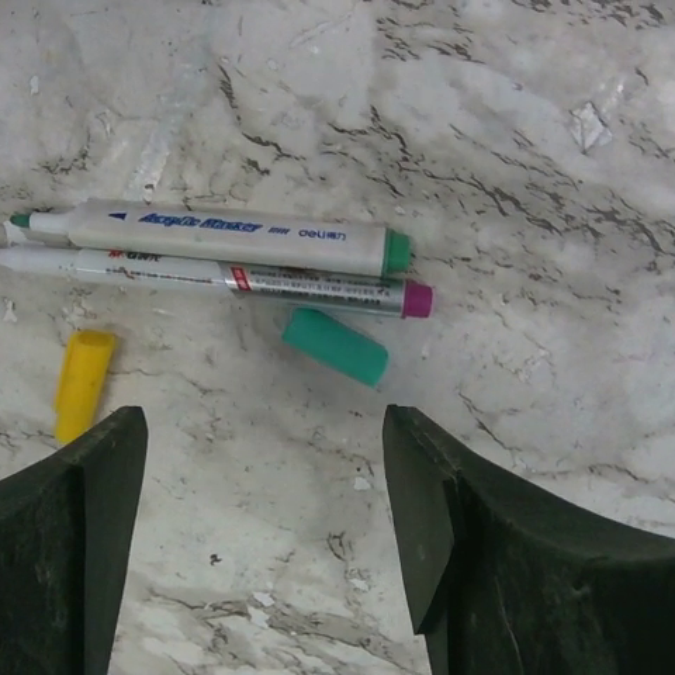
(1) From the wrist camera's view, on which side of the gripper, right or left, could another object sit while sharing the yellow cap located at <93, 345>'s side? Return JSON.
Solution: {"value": "left"}
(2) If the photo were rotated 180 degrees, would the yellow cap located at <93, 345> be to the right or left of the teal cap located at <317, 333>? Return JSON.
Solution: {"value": "right"}
